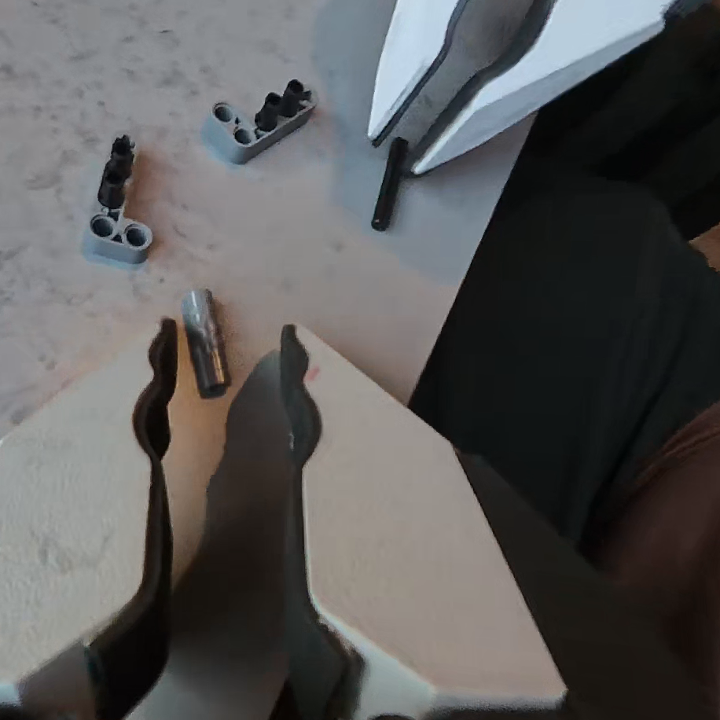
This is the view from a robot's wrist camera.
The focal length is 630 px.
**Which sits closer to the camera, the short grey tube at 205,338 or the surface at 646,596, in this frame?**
the short grey tube at 205,338

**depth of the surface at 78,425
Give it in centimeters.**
9.2 cm

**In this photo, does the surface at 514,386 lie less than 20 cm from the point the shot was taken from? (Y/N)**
N

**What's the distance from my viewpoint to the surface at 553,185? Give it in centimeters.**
34.8 cm

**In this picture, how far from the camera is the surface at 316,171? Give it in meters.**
0.184 m

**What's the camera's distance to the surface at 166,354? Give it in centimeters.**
11.7 cm

